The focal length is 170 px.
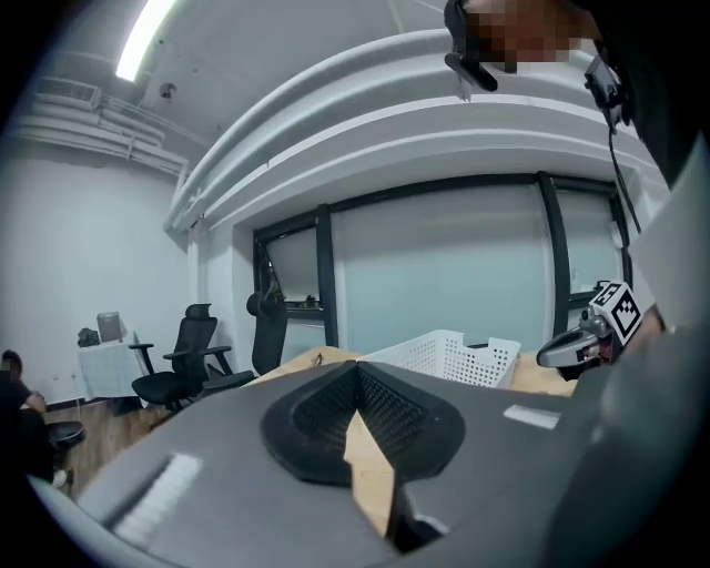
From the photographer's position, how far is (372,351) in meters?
1.298

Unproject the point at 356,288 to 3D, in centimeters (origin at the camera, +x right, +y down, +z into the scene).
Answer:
(2.0, 5.6, 133.9)

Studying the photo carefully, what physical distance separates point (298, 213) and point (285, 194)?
0.976 feet

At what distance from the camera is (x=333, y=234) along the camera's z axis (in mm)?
1391

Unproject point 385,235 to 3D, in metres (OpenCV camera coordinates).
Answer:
(0.238, -0.353, 1.235)

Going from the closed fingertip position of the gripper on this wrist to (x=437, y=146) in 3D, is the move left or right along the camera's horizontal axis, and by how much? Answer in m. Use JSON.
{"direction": "right", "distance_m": 0.461}

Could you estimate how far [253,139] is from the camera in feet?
2.655

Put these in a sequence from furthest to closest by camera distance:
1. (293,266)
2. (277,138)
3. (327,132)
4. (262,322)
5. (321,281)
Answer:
(293,266) → (321,281) → (262,322) → (327,132) → (277,138)

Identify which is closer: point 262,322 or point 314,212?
point 262,322

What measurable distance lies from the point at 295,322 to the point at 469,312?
1.507m

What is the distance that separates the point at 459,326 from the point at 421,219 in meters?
0.817

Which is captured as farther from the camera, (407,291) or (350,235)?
(350,235)

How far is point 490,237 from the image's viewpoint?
937mm

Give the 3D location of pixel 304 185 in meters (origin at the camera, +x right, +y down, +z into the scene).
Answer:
(-0.358, -0.697, 1.088)

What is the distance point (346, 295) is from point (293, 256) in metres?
0.761

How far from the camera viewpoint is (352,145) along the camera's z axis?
36.35 inches

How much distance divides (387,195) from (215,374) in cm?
299.0

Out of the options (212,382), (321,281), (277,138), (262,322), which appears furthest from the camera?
(321,281)

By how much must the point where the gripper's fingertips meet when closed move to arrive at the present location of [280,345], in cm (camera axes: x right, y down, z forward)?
(-43.5, 31.4, 77.7)

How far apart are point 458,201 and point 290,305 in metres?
1.977

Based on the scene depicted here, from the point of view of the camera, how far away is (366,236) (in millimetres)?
1296

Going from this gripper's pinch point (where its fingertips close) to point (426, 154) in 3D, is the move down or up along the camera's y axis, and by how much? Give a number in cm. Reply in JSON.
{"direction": "up", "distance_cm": 76.4}

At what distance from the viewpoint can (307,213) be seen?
1418 mm

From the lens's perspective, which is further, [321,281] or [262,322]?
[321,281]

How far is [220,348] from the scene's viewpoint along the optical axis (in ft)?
3.289

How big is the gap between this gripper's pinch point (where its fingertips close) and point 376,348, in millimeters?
1280

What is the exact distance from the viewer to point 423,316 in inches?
44.87
